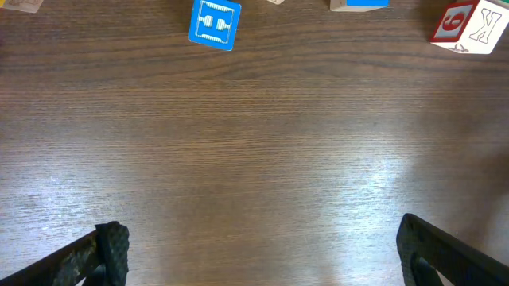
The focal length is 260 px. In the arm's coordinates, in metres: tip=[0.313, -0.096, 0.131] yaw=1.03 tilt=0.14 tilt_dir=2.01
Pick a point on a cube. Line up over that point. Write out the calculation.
Cube: at (472, 25)
Spot straight below the gripper: (240, 128)
Offset right in the image ≈ 0.166 m
Offset up in the image ≈ 0.085 m
Image right, in the arm's axes = (cos(yaw), sin(yaw)) = (cos(1.03), sin(1.03)) = (0.515, 0.857)
Image up, in the arm's axes = (-sin(yaw), cos(yaw)) = (-0.857, 0.515)
Move = offset right * image right + offset up * image up = 0.166 * (0.515, 0.857) + 0.085 * (-0.857, 0.515) = (0.013, 0.186) m
New position = tip + move = (0.313, -0.096) + (0.013, 0.186) = (0.326, 0.090) m
Length of the move = sqrt(0.013^2 + 0.186^2) = 0.186 m
Lined up before the move (within 0.02 m)? 0.186 >= 0.02, so no
